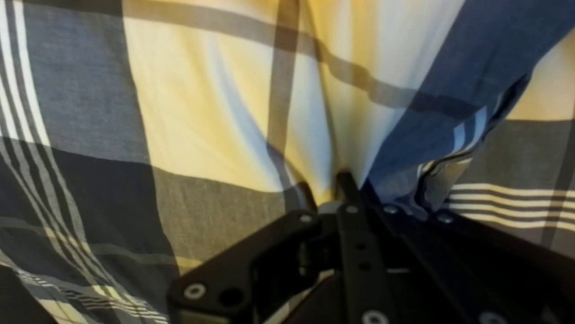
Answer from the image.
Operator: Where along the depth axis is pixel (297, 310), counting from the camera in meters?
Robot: 0.083
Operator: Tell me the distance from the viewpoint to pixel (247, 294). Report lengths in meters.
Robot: 0.088
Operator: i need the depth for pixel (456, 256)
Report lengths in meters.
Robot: 0.093
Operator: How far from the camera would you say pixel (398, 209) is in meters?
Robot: 0.129
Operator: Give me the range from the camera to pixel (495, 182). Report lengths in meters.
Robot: 0.261
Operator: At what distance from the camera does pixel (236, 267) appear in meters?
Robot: 0.095
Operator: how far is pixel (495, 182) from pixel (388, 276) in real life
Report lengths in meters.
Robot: 0.218
